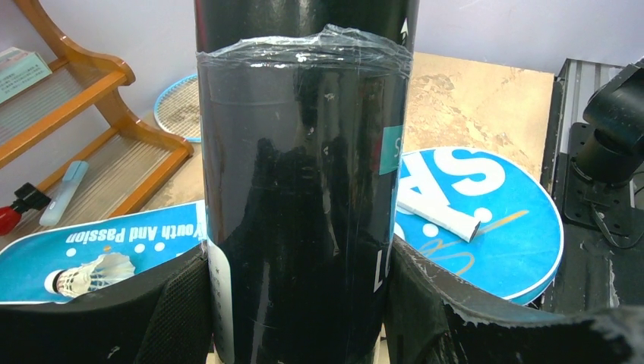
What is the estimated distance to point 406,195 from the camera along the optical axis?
1.427 feet

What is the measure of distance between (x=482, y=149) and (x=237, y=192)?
466mm

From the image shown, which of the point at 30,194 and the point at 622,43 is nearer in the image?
the point at 30,194

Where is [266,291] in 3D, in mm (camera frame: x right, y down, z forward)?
(-17, 30, 90)

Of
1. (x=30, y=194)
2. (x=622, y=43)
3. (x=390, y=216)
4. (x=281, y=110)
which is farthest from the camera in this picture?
(x=622, y=43)

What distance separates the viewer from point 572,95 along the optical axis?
56.0cm

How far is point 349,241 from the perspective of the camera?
9.0 cm

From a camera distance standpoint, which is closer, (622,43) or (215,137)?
(215,137)

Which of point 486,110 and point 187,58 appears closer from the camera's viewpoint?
point 486,110

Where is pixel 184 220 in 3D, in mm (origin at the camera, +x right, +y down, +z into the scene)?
(-191, 47, 436)

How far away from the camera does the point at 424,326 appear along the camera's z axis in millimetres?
94

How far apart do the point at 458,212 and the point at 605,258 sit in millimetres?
168

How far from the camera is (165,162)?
0.523 meters

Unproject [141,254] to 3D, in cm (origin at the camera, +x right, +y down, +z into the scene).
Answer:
(-23.1, 8.7, 40.5)

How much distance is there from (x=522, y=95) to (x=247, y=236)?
0.640m

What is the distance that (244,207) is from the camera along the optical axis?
0.086m

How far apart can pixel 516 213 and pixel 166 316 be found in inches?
16.68

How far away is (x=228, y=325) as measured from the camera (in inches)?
4.02

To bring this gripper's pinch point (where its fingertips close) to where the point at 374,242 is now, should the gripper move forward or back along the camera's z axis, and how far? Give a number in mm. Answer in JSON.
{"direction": "back", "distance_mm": 52}

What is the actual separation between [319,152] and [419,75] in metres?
0.632

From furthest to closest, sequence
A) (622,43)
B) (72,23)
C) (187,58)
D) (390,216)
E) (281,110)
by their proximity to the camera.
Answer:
(187,58)
(622,43)
(72,23)
(390,216)
(281,110)

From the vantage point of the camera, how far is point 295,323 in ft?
0.303

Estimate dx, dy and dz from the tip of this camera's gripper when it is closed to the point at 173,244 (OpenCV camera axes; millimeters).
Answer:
(-189, 51, 269)

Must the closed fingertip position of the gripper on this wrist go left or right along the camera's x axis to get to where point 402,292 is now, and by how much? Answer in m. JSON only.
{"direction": "right", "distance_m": 0.034}

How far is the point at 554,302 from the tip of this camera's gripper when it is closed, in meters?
0.339

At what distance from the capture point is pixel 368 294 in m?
0.100

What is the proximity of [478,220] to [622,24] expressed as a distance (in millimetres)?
475
